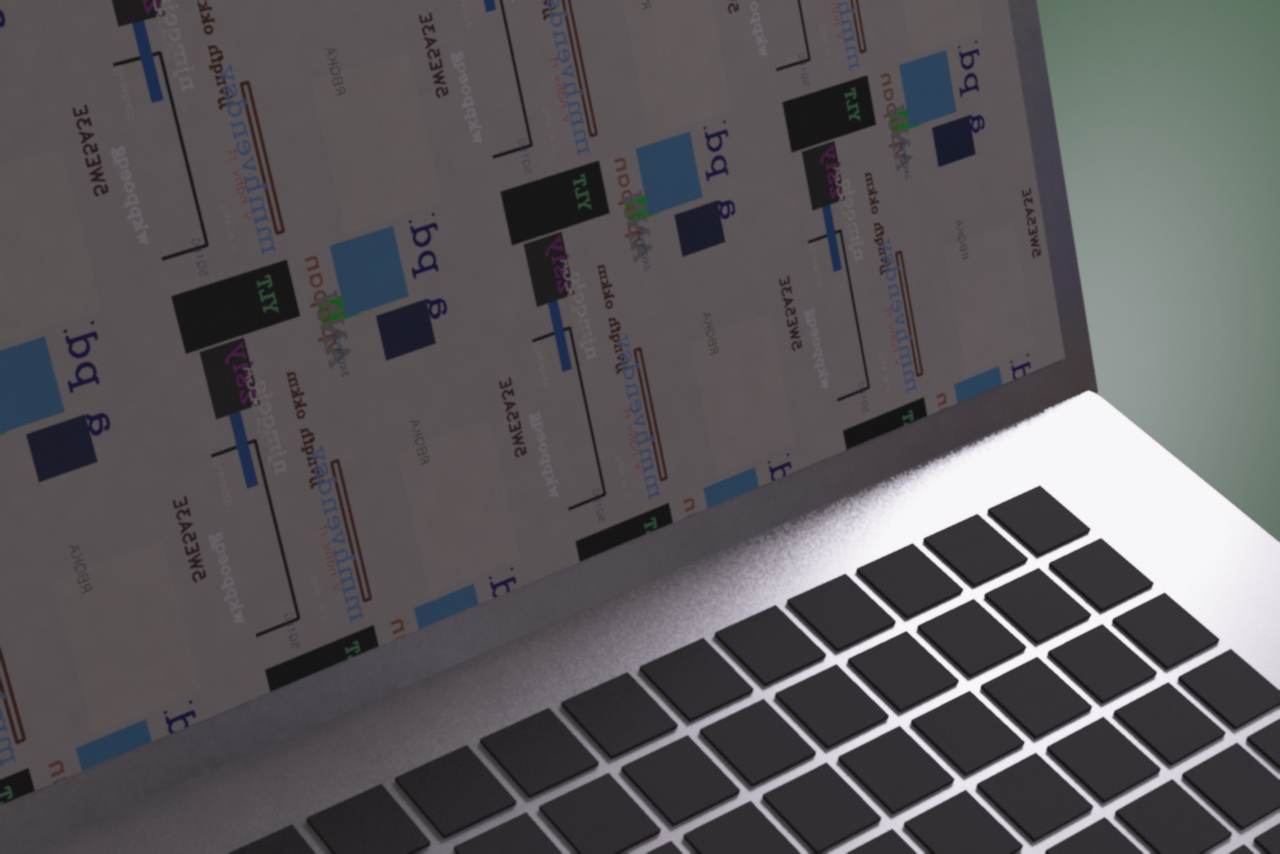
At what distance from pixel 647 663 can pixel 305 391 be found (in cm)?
8.8

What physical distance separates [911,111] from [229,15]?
16.2 cm

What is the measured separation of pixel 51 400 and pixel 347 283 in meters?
0.06

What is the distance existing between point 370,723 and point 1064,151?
0.966 feet

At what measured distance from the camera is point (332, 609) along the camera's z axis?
48.5cm

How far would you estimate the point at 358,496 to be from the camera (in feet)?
1.59

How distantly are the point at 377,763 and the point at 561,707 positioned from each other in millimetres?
39

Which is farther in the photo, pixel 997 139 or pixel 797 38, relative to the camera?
pixel 997 139

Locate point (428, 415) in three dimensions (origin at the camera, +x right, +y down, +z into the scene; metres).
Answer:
(-0.040, -0.002, 0.494)

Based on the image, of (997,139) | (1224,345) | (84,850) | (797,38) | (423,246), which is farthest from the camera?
(1224,345)

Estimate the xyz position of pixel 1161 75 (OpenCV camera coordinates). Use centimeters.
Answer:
(14.6, -9.9, 73.4)

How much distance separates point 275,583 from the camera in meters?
0.48

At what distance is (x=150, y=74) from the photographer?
45.4cm

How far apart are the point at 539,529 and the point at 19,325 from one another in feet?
0.38

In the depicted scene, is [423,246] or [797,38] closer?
[423,246]

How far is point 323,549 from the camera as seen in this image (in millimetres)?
483

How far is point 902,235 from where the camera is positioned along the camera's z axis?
560mm

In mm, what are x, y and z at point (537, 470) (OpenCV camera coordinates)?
(-20, 8, 510)

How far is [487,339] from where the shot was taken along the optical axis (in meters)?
0.50

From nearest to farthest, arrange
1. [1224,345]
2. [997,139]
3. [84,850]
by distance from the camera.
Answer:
[84,850] < [997,139] < [1224,345]

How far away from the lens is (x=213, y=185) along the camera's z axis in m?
0.46

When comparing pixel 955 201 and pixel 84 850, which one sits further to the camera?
pixel 955 201

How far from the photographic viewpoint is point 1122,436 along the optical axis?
23.12 inches
